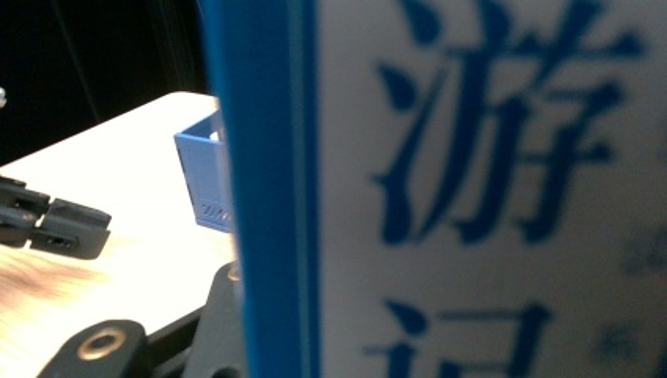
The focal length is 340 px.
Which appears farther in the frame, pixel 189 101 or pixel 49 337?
pixel 189 101

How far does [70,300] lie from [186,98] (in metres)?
0.42

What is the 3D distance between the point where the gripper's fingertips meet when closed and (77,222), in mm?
223

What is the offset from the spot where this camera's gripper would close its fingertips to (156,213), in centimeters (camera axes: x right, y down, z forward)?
(-18.6, 1.8, 22.9)

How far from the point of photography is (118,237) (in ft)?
1.02

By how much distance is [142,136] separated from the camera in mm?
475

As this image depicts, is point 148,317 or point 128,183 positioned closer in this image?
point 148,317

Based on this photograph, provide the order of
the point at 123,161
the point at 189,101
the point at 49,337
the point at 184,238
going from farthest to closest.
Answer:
the point at 189,101 > the point at 123,161 > the point at 184,238 > the point at 49,337

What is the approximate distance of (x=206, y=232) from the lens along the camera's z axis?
12.64 inches

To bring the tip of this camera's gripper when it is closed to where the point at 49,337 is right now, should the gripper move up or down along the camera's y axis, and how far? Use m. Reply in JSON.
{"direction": "down", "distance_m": 0.095}

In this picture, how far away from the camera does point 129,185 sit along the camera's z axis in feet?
1.24

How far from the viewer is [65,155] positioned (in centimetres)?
42.9

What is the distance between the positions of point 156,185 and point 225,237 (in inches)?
4.98

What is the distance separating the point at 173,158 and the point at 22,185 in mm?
183

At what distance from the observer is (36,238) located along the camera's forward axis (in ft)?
0.71

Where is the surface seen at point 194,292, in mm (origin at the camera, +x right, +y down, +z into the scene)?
(-108, 80, 265)

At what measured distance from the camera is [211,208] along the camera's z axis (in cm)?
31.5

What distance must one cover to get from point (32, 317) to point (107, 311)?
5.1 centimetres

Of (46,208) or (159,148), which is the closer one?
(46,208)

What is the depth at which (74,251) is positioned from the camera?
0.23m

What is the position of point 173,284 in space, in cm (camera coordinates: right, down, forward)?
(-12.6, 7.6, 27.0)

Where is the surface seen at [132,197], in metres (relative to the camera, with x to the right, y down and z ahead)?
(-0.212, 0.010, 0.361)

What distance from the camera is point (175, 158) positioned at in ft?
1.41

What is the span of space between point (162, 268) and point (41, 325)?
0.08 metres

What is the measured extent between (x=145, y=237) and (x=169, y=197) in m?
0.06

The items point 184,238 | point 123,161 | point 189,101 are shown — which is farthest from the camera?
point 189,101
